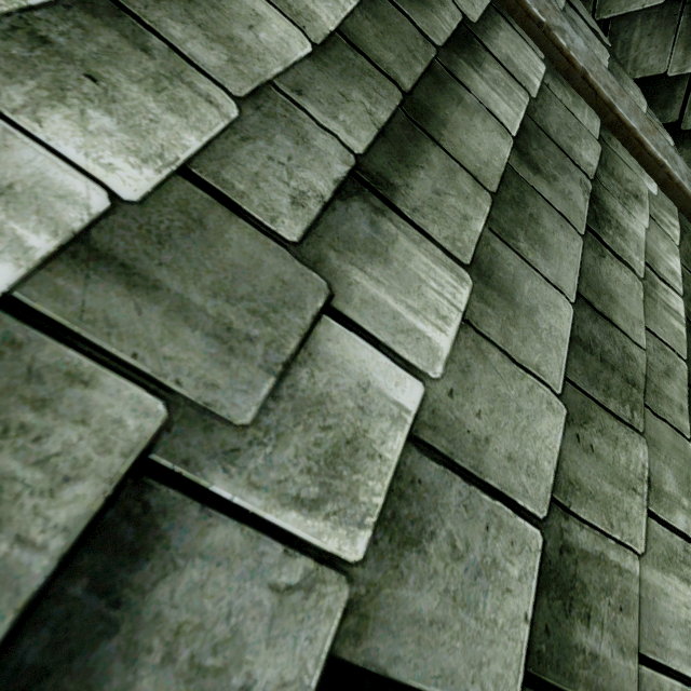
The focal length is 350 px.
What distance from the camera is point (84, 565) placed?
34.3 inches

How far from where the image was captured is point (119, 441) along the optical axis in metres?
0.97

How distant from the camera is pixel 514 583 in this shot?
1.43 meters

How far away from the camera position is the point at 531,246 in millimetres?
2209

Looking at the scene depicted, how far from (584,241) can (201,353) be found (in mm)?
2793

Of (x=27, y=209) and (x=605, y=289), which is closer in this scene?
(x=27, y=209)

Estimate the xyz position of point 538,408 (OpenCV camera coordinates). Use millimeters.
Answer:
(1006, 330, 1803)

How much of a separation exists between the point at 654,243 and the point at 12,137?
4406 millimetres

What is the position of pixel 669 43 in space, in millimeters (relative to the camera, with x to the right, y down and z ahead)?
(3833, -3565, 4082)

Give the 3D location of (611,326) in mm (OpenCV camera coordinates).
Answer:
(1842, -131, 2391)

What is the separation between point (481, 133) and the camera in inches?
90.9

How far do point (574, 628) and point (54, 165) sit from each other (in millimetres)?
2666

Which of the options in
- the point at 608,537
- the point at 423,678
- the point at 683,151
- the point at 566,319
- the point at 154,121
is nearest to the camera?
the point at 423,678

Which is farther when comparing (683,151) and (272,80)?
(683,151)

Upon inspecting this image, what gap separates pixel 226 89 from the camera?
4.78 ft

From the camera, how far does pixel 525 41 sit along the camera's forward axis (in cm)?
311

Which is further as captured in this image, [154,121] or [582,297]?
[582,297]

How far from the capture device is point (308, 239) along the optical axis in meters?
1.45

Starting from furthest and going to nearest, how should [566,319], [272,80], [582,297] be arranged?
[582,297]
[566,319]
[272,80]

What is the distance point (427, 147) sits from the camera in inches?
78.8

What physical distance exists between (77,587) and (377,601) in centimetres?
87

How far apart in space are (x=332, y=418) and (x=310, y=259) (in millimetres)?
646

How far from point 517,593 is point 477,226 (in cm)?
182
